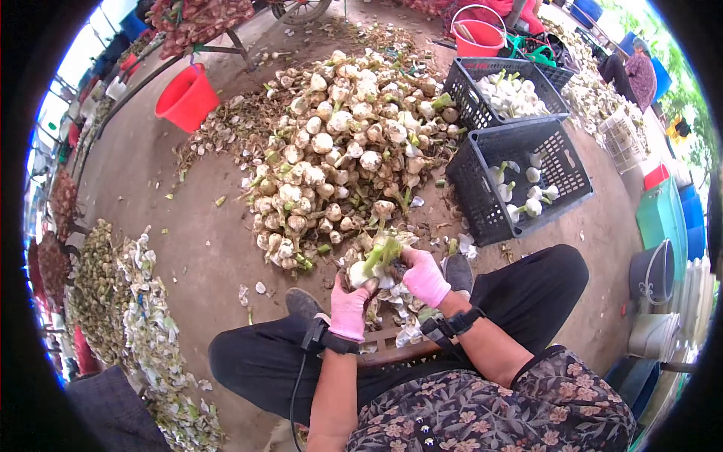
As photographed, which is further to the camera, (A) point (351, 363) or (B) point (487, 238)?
(B) point (487, 238)

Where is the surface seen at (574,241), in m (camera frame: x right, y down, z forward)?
(0.854, 0.079, 0.710)

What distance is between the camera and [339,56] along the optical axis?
613 millimetres

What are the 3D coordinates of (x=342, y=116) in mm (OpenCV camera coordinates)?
(-91, -300, 604)

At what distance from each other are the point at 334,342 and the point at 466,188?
580mm

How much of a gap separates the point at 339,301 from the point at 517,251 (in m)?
0.65

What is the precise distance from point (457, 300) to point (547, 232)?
65.6 centimetres

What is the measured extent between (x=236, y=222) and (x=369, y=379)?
2.228ft

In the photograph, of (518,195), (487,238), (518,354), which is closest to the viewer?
(518,354)

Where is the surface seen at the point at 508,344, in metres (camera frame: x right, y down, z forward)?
(0.214, 0.194, 0.287)

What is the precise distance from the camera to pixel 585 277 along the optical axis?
272mm

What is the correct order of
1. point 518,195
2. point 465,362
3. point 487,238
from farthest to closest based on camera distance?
1. point 518,195
2. point 487,238
3. point 465,362

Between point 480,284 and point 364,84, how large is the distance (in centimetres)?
64.7

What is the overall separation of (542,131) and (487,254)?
1.625 ft

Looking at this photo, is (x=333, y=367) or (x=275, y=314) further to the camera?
(x=275, y=314)

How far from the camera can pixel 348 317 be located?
34.7 cm

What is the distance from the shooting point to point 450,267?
0.66 m

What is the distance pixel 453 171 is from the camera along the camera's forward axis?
71.9cm

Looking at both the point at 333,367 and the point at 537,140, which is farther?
the point at 537,140

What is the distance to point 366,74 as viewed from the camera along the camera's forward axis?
673mm

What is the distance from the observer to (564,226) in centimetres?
71.1

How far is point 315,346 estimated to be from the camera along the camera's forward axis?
336mm

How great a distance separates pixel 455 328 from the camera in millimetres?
334
